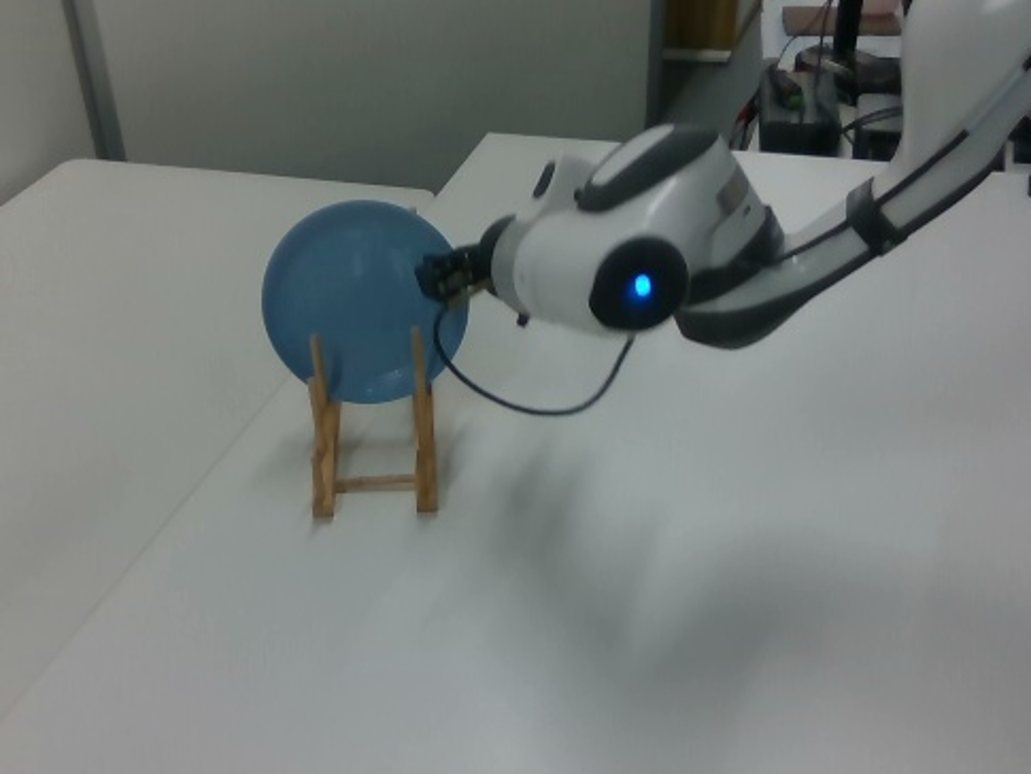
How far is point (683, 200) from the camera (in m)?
0.908
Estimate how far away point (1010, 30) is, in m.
0.810
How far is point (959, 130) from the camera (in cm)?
86.1
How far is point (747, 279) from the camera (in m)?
0.951
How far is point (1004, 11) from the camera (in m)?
0.807
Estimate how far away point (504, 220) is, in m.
1.077
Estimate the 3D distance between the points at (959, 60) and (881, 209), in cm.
11.9
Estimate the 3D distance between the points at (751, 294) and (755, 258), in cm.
2.7
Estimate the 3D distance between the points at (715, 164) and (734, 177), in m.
0.021
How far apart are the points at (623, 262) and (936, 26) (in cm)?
24.5
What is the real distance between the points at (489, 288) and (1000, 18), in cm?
42.5
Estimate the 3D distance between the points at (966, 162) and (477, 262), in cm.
38.2
